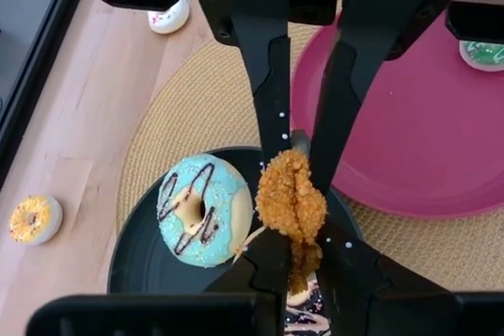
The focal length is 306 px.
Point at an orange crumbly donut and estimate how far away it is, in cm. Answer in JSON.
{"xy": [291, 202], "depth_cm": 8.9}
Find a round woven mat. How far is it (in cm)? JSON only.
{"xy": [183, 104], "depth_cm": 30.7}
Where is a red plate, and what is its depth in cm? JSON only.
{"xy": [455, 141], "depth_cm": 22.5}
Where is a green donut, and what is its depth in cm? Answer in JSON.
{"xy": [498, 52], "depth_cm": 22.1}
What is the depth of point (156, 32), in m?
0.35
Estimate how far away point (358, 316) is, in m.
0.06
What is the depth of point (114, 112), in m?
0.33
